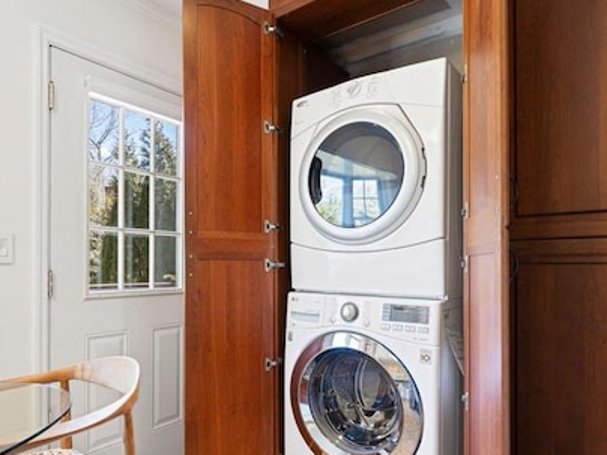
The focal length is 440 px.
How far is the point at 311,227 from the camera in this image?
6.29 ft

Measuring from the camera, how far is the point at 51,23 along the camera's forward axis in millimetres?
1796

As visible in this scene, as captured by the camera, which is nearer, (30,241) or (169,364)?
(30,241)

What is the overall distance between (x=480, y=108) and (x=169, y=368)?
1844mm

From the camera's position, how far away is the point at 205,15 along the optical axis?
1802 mm

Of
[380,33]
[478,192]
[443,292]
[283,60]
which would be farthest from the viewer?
[380,33]

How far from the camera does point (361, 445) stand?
1751 mm

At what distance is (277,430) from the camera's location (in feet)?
6.34

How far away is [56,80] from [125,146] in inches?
17.0

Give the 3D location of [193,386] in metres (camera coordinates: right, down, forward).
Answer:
(-0.44, 0.63, 1.68)

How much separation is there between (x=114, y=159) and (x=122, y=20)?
0.68 meters

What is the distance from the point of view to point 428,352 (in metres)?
1.59

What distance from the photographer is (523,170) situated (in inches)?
70.4

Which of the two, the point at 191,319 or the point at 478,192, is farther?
the point at 191,319

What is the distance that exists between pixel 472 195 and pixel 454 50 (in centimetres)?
143

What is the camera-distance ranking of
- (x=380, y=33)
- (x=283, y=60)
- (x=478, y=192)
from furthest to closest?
(x=380, y=33), (x=283, y=60), (x=478, y=192)

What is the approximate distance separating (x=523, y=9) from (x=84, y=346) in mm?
2222

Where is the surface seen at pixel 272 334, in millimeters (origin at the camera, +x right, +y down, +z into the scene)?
(-145, 479, 1954)

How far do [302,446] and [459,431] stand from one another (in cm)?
61

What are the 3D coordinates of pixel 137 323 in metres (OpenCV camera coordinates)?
(-0.84, 0.48, 2.10)

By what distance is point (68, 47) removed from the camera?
1839 mm

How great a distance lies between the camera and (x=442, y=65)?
66.8 inches
